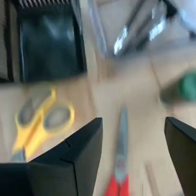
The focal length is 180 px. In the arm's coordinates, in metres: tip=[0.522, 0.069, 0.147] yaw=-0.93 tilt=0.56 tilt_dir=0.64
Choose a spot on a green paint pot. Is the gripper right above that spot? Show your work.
Green paint pot: pixel (192, 87)
Spot straight below the gripper: (128, 130)
Gap right in the picture ≈ 0.058 m
Gap up in the picture ≈ 0.040 m
Picture right, in the arm's axes = (cos(yaw), sin(yaw)) = (cos(-0.93), sin(-0.93)) = (0.598, -0.802)
Picture up, in the arm's axes = (-sin(yaw), cos(yaw)) = (0.802, 0.598)
Move = gap right × picture right + gap up × picture up = 0.058 × (0.598, -0.802) + 0.040 × (0.802, 0.598) = (0.067, -0.023) m
Goal = tip + move = (0.522, 0.069) + (0.067, -0.023) = (0.589, 0.046) m
Distance to move = √(0.067² + (-0.023)²) = 0.071 m
Lined up (within 0.02 m)? 0.071 ≥ 0.02, so no
